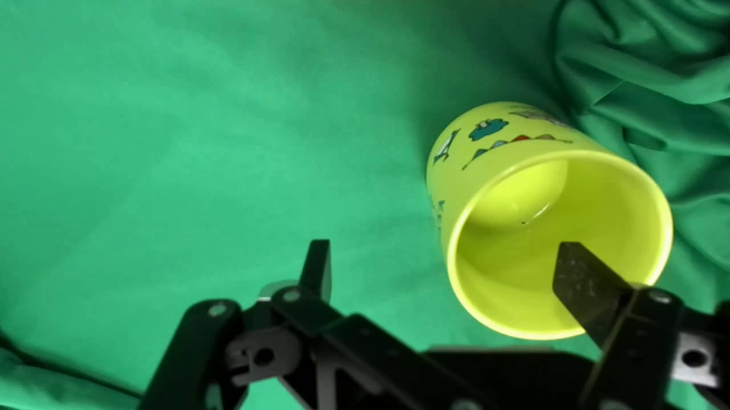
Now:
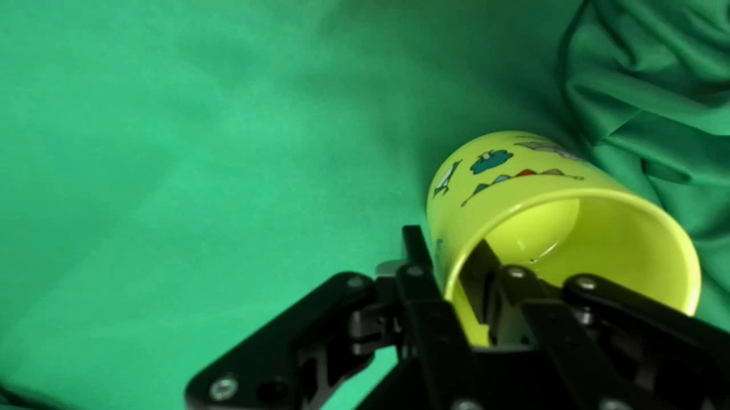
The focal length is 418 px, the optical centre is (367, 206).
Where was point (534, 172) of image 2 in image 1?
[528, 137]
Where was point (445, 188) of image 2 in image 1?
[445, 154]
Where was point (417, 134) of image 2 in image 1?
[417, 104]
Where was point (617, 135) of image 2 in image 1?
[601, 105]
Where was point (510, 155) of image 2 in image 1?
[505, 123]
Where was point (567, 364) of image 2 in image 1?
on the gripper
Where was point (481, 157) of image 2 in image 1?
[479, 125]
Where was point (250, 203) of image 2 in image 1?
[258, 170]
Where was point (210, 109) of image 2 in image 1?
[219, 79]
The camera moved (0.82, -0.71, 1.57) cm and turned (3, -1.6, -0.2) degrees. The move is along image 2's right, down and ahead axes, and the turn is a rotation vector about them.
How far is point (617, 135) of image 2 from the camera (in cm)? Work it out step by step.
In image 1: (601, 105)
Lens distortion: small
Without the rotation = (601, 105) rotated by (-3, 1.6, 0.2) degrees = (614, 127)
Parallax in y = 127 - 135 = -8 px, too small to triangulate
Estimated depth: about 19.9 cm
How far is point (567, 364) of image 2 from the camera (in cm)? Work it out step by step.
In image 1: it moves with the camera, so can't triangulate
Estimated depth: about 8.2 cm
